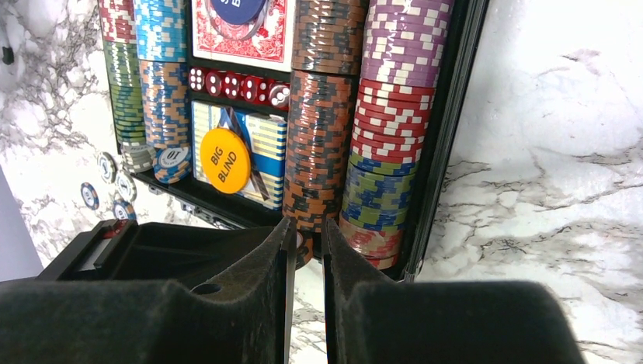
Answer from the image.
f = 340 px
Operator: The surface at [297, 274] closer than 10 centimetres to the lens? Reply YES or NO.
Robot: NO
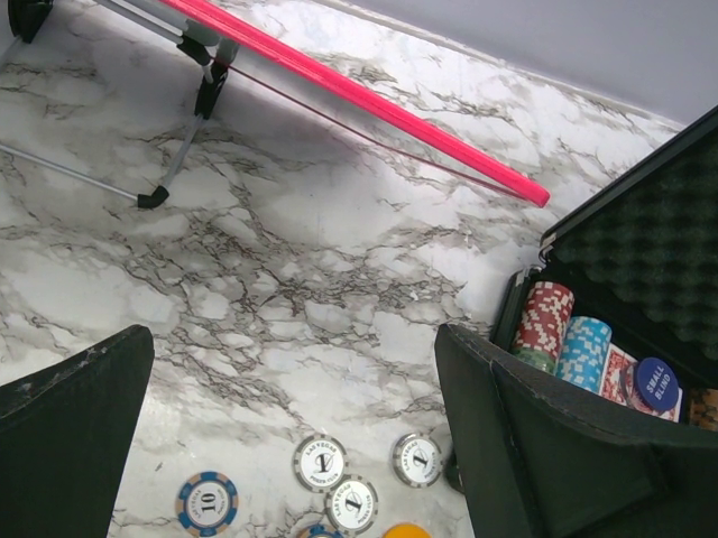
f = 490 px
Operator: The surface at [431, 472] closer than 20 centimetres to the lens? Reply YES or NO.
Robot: NO
